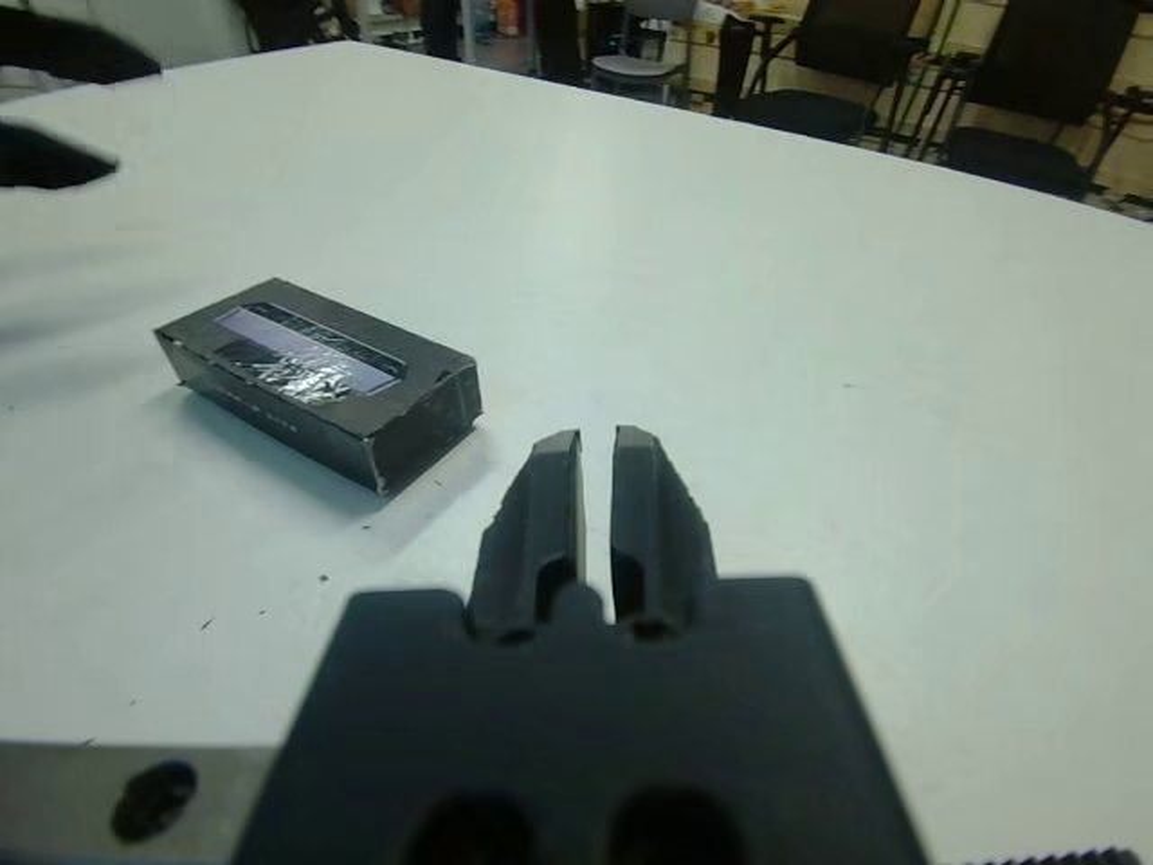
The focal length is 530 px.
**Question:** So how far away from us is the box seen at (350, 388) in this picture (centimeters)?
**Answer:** 18.2 cm

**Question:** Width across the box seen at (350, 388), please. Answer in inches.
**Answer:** 2.3 in

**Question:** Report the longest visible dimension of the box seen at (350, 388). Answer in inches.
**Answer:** 4.6 in

